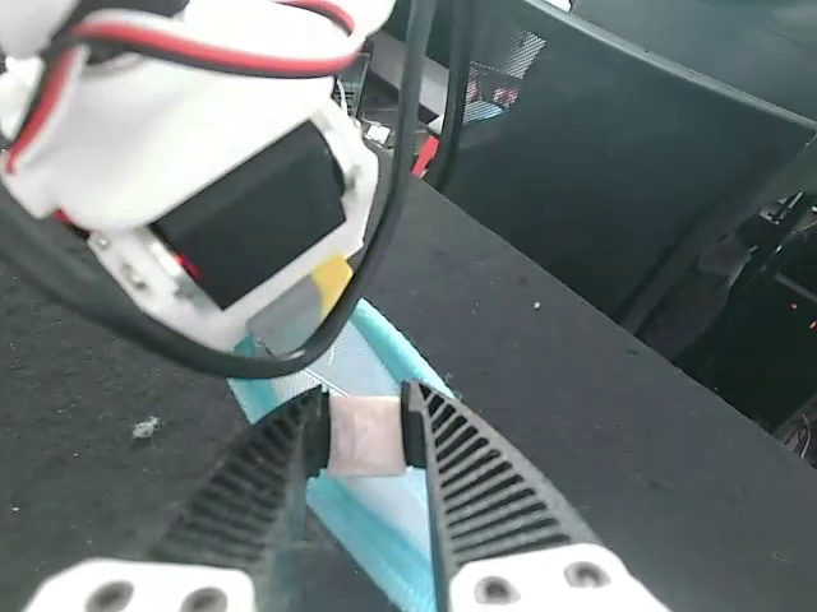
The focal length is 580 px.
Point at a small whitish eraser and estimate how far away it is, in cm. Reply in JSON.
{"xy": [367, 430], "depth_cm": 13.2}
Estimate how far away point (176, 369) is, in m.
0.31
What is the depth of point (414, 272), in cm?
43.2
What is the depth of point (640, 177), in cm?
63.7
